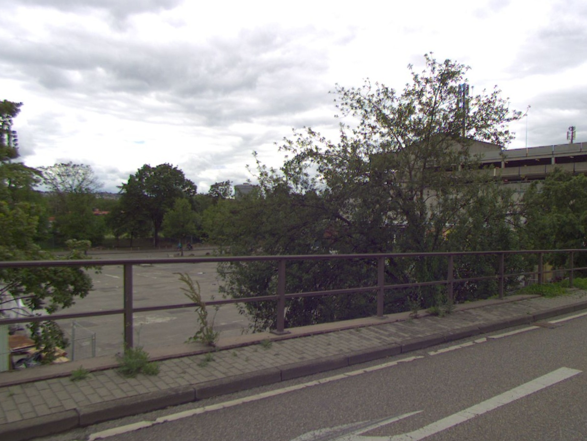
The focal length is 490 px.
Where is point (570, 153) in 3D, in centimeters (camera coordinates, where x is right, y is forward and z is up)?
(4312, 7378, 1001)

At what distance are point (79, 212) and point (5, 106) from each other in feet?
252

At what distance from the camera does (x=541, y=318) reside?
894 cm

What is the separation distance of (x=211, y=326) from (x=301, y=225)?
19153 millimetres

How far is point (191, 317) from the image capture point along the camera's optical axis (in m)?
32.5

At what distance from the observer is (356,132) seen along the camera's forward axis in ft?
42.2

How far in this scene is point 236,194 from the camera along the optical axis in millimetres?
10896

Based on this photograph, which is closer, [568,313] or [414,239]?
[568,313]

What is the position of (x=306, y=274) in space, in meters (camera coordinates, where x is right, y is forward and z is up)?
(0.31, 11.13, -1.18)

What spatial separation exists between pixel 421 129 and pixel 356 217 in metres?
3.18

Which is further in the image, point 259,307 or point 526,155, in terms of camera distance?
point 526,155

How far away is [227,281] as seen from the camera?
37.0 feet

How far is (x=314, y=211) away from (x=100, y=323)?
24.4 meters

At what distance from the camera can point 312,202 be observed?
1058cm

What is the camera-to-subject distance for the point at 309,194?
1061cm

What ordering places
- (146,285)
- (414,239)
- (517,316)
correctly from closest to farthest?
(517,316) → (414,239) → (146,285)

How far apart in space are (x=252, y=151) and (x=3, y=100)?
19.0ft

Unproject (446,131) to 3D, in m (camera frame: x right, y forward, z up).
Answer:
(3.34, 10.46, 1.85)

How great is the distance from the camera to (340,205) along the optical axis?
992 cm

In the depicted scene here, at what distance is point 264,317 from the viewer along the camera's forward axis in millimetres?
11569

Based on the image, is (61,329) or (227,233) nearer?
(227,233)

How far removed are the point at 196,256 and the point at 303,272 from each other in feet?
19.3

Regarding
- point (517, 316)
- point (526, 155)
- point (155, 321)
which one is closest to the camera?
point (517, 316)
